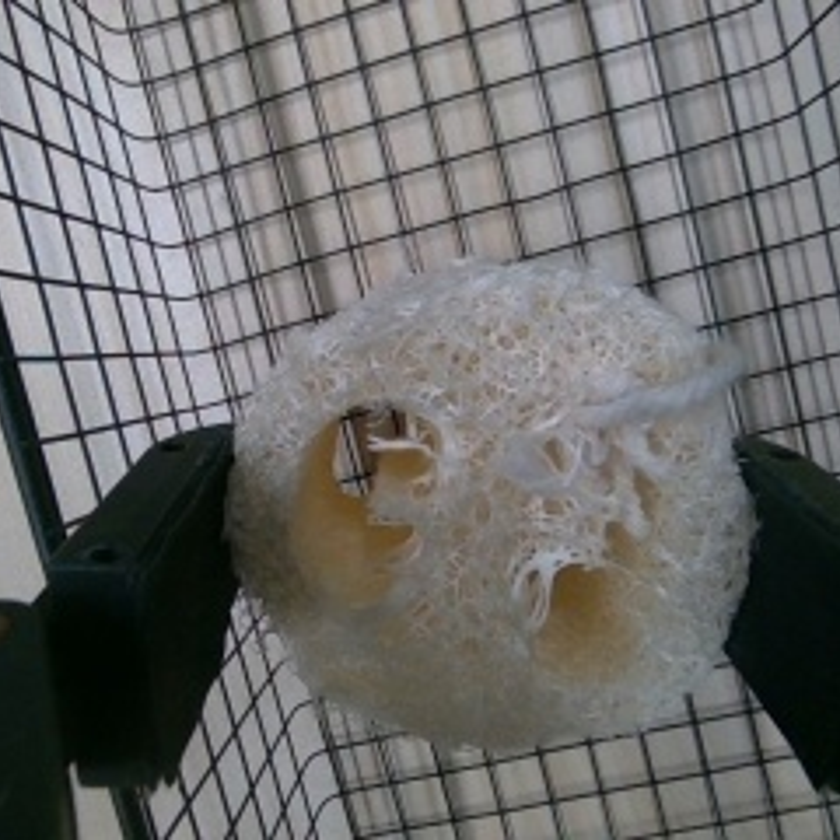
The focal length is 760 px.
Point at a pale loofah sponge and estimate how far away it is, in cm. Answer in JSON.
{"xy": [498, 586], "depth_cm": 7.3}
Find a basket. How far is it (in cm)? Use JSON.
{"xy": [208, 162], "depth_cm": 18.4}
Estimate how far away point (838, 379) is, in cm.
17.3
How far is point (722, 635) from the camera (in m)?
0.081
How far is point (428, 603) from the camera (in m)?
0.075
